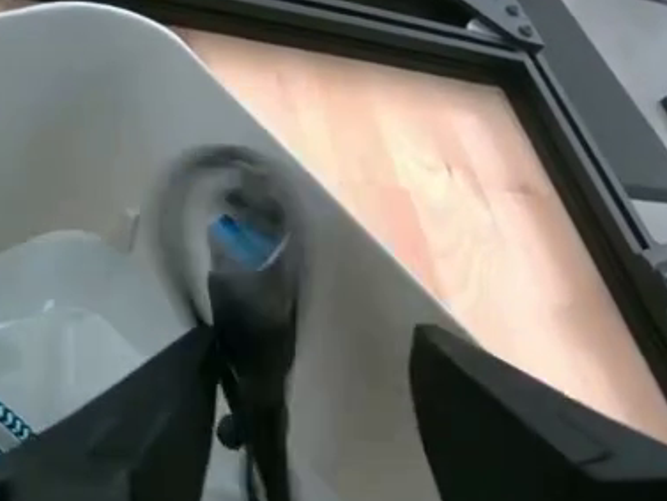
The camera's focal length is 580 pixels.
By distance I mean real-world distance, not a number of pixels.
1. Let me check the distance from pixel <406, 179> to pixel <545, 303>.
8.0 centimetres
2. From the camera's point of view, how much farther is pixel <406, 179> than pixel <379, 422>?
12.8 centimetres
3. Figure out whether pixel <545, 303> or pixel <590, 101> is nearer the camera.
Pixel <545, 303>
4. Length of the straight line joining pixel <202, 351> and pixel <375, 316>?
4.9 centimetres
